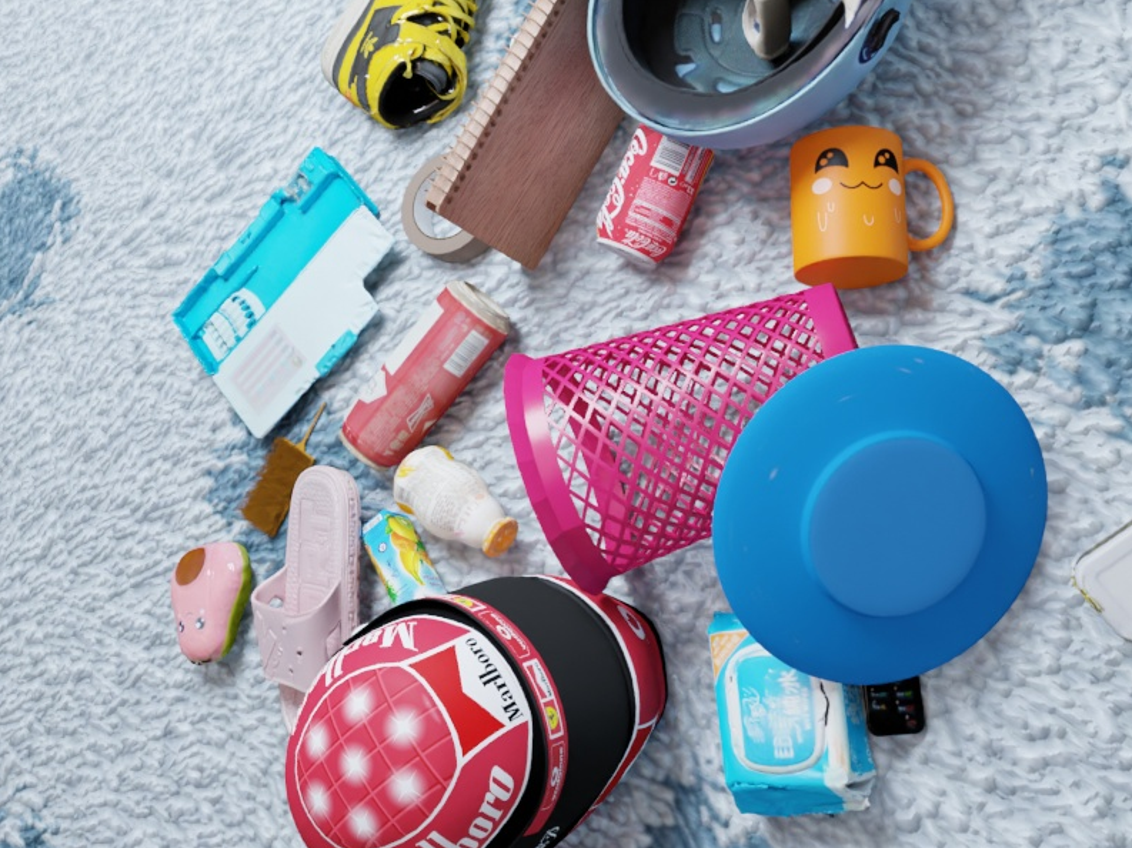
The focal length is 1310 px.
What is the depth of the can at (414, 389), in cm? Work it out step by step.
Endpoints: (488, 296), (357, 457)
Physical span ≈ 17.5 cm
Span in pixels = √((488 − 357)² + (457 − 296)²) = 208 px
Distance = focal length × physical span / span in pixels = 1310 × 17.5 / 208 = 110.2 cm
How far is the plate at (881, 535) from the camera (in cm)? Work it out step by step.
Endpoints: (879, 345), (879, 683)
Physical span ≈ 21.2 cm
Span in pixels = 683 − 345 = 338 px
Distance = focal length × physical span / span in pixels = 1310 × 21.2 / 338 = 82.2 cm
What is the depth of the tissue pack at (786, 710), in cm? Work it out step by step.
Endpoints: (740, 622), (740, 812)
Physical span ≈ 12.9 cm
Span in pixels = 812 − 622 = 190 px
Distance = focal length × physical span / span in pixels = 1310 × 12.9 / 190 = 88.9 cm
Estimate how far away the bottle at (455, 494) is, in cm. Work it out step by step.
Endpoints: (405, 457), (503, 554)
Physical span ≈ 11.2 cm
Span in pixels = √((503 − 405)² + (554 − 457)²) = 138 px
Distance = focal length × physical span / span in pixels = 1310 × 11.2 / 138 = 106.3 cm
